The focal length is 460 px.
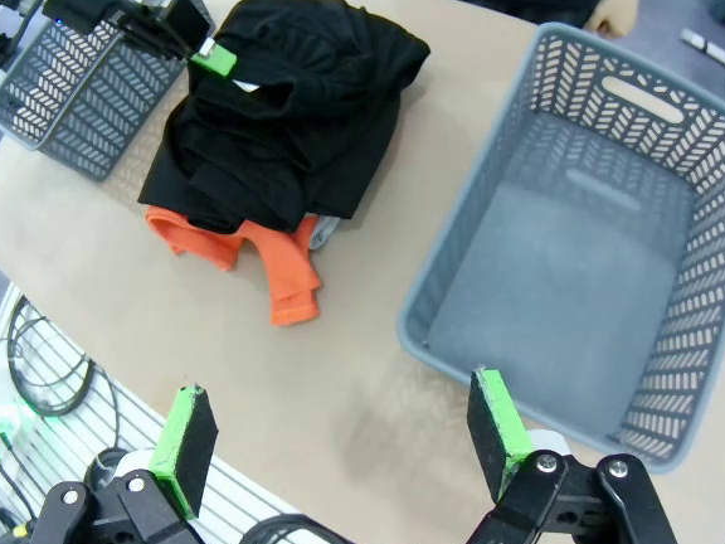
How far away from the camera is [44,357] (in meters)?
0.652

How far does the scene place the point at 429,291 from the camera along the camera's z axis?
0.335 meters

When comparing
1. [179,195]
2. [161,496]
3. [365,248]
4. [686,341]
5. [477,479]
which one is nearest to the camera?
[161,496]

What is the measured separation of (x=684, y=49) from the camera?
4.454 ft

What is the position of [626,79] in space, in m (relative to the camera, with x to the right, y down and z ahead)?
(0.234, -0.171, 0.335)

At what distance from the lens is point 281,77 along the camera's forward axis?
0.364 meters

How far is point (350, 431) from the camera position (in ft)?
1.316

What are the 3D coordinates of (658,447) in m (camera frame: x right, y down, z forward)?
(0.214, 0.124, 0.264)

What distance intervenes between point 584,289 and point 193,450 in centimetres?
37.7

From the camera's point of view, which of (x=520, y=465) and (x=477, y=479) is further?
(x=477, y=479)

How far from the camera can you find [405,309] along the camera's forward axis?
0.291 metres

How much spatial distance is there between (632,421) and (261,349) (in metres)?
0.351

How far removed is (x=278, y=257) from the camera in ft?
1.389

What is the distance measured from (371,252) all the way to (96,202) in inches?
14.75

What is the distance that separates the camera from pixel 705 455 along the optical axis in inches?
12.90

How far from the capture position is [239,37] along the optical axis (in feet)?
1.226

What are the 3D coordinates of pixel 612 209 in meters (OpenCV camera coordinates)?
(0.245, -0.062, 0.402)

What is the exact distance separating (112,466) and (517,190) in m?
0.647

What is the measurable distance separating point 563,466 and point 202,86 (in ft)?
1.279

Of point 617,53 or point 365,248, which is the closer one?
point 617,53

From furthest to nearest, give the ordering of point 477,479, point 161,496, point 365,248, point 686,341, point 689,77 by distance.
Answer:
1. point 689,77
2. point 365,248
3. point 477,479
4. point 686,341
5. point 161,496

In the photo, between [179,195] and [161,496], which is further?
[179,195]

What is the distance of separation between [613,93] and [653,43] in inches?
61.52
